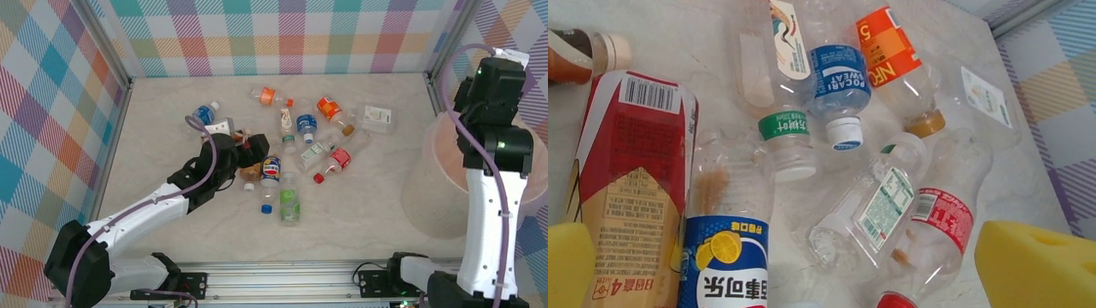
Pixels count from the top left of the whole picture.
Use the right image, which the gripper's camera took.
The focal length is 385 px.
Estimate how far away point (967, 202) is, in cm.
35.1
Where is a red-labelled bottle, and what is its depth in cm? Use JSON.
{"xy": [635, 185], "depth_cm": 19.7}
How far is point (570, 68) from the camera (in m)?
0.238
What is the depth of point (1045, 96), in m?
0.699
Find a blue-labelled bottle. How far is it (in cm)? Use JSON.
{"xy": [733, 274], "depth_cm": 21.0}
